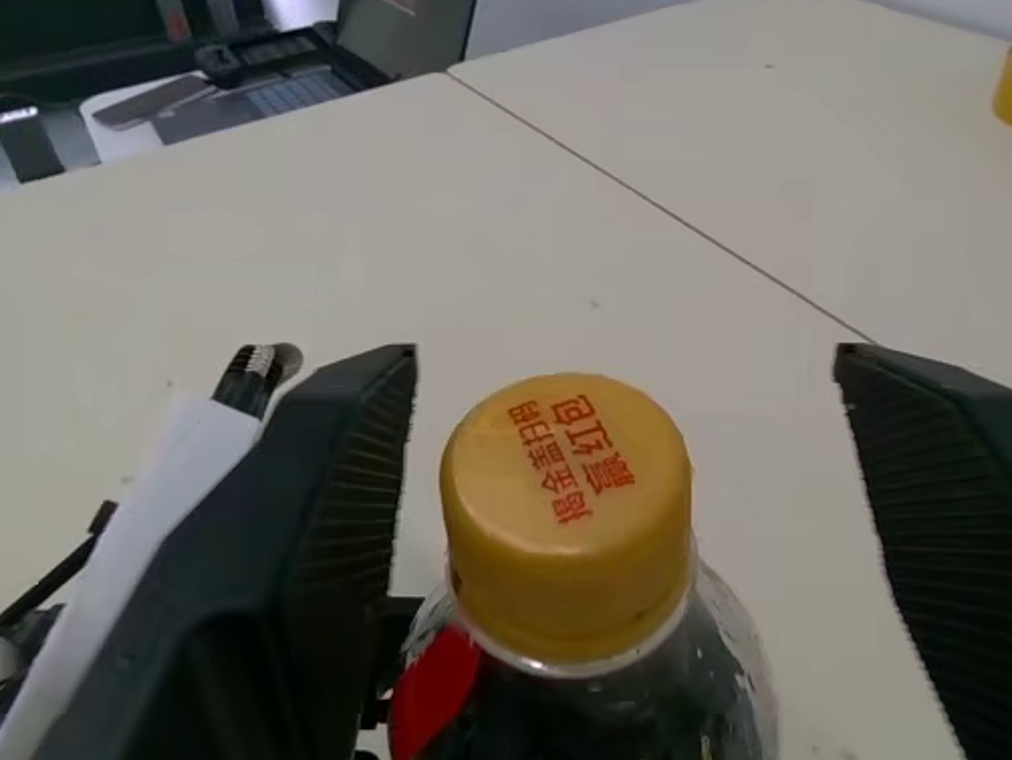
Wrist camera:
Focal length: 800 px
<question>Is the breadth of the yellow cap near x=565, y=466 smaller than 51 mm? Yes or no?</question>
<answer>Yes.</answer>
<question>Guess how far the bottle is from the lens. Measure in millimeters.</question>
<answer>87 mm.</answer>
